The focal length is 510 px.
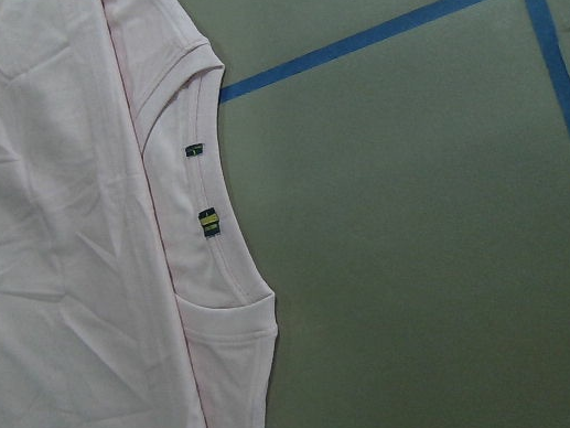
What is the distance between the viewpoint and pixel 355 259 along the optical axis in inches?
11.60

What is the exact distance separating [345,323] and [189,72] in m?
0.198

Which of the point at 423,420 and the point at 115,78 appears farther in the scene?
the point at 115,78

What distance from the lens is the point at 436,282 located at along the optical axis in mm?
276

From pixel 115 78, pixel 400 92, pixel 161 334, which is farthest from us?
pixel 115 78

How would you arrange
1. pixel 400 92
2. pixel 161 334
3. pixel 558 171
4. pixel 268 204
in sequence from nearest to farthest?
pixel 558 171, pixel 400 92, pixel 268 204, pixel 161 334

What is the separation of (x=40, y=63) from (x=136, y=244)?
177mm

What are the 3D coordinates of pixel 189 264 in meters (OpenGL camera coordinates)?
(-0.063, -0.033, -0.340)

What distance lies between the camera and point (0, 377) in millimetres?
398

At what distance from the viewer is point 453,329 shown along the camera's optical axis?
0.887 feet

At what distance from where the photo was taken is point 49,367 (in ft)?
1.245

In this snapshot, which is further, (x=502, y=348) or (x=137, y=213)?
(x=137, y=213)

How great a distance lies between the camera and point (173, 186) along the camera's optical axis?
0.349m

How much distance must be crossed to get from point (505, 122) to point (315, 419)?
0.197 metres

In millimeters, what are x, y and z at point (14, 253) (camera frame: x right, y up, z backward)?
(-208, -30, -402)

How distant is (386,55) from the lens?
0.297 m

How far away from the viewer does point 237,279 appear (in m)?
0.324

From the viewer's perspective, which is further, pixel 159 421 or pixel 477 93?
pixel 159 421

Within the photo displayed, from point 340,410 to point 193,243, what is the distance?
138 mm

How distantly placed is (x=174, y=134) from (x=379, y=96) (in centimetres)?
14.3

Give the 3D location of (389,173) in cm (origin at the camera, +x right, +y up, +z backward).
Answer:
(6.0, 2.3, -29.0)

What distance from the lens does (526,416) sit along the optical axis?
9.97 inches

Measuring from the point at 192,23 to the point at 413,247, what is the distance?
21.5 centimetres
